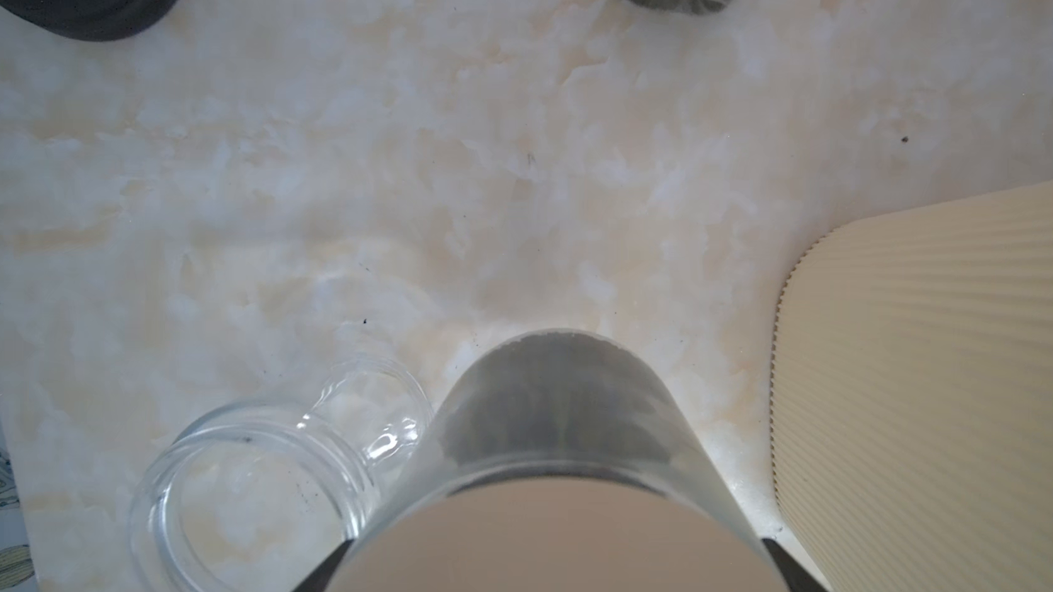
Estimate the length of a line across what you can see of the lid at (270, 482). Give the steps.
True size ≈ 20.6 cm
Edges: (147, 588), (403, 369)
Size in pixels = sqrt((403 - 147)^2 + (588 - 369)^2) = 337 px
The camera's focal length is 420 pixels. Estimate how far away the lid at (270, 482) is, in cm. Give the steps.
Distance from the camera = focal length * true size / size in pixels = 420 * 20.6 / 337 = 25.7 cm
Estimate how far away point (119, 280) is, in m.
0.230
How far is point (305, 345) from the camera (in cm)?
23.9
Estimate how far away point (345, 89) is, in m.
0.220
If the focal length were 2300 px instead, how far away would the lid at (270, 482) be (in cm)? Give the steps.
Distance from the camera = focal length * true size / size in pixels = 2300 * 20.6 / 337 = 140.6 cm
